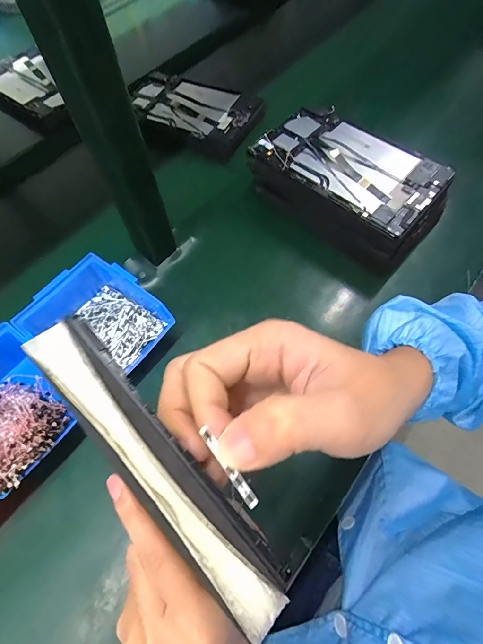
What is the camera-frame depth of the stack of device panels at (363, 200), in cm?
50.1
